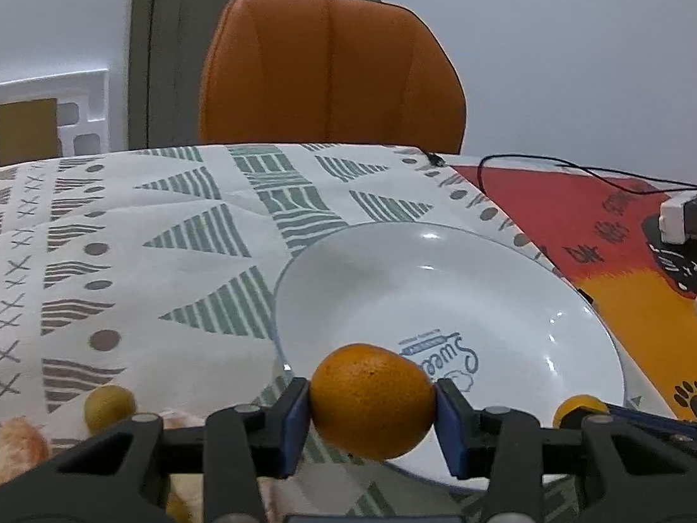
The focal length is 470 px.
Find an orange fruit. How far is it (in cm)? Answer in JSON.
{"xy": [370, 398], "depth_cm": 12.5}
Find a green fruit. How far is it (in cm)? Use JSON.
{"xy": [111, 404], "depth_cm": 18.4}
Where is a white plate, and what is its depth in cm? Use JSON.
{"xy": [450, 298], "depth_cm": 32.0}
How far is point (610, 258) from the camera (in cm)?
45.8
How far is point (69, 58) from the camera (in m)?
1.180
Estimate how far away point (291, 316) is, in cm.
24.0
